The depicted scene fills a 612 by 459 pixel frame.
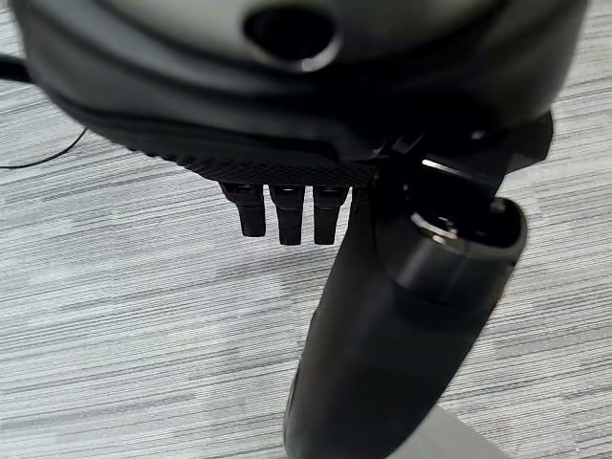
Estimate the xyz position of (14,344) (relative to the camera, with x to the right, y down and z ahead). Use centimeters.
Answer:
(-76.9, 26.2, 71.9)

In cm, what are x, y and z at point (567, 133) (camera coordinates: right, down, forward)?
(55.4, -24.0, 64.7)

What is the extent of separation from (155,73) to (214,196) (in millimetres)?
692

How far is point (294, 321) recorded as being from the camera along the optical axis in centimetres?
64.6

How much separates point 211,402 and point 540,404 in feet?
2.24

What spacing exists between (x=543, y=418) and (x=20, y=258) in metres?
1.27

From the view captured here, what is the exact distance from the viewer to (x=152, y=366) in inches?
26.15

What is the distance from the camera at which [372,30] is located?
4.3cm

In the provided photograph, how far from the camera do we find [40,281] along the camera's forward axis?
0.73 metres

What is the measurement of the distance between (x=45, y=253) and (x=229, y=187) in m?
0.92

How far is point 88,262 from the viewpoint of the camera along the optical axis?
2.332ft

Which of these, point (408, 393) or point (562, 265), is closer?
point (408, 393)

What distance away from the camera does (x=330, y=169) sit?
0.07 m

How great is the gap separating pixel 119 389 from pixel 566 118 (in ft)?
3.92

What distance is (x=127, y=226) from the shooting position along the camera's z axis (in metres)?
0.71

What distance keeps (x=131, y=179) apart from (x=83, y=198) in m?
0.15

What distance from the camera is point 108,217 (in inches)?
28.47

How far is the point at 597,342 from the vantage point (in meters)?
0.57

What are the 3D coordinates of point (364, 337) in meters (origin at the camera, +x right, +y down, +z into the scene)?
(0.011, 0.024, 0.072)

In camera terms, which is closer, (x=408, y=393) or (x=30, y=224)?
(x=408, y=393)
